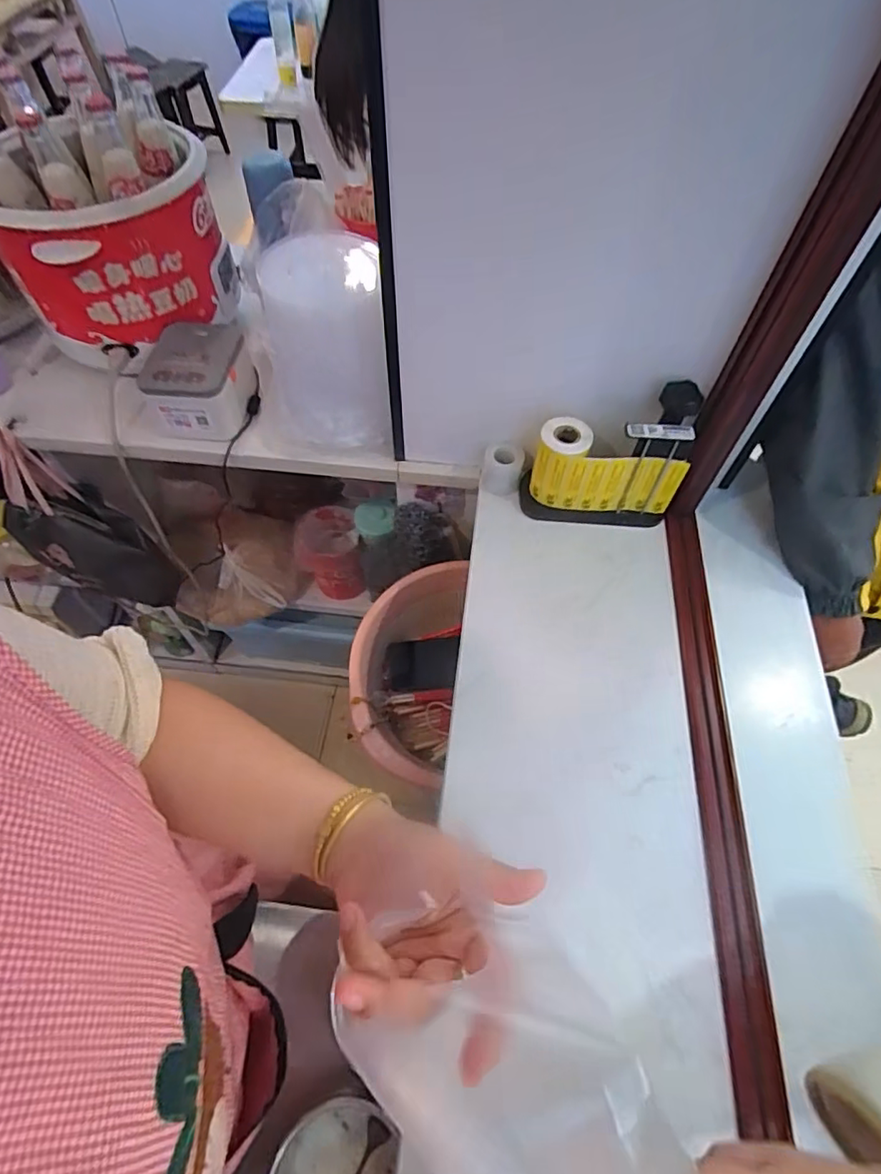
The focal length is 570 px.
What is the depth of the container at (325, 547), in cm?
112.5
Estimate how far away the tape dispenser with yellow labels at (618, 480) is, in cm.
66.7
